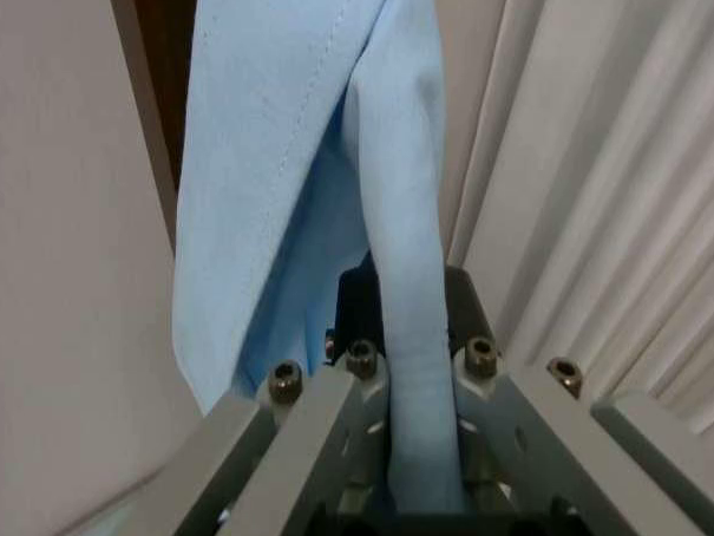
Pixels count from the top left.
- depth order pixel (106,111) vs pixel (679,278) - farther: Pixel (679,278).
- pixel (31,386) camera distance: 13.0 inches.
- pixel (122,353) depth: 14.5 inches.
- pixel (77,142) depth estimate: 10.9 inches.
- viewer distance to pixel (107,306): 13.4 inches.
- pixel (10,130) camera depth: 9.9 inches.
